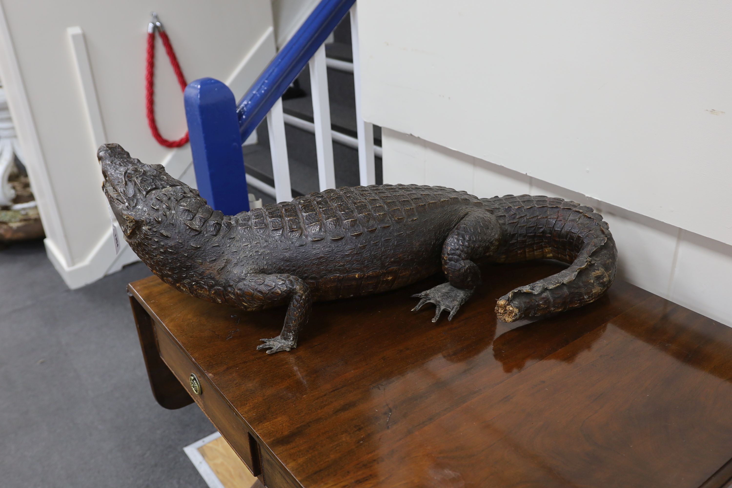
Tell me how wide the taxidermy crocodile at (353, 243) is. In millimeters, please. 248 millimeters
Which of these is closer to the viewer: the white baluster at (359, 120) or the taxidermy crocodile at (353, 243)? the taxidermy crocodile
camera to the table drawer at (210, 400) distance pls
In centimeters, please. 105.9 centimeters
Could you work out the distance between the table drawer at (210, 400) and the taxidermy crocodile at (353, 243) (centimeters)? 30.3 centimeters
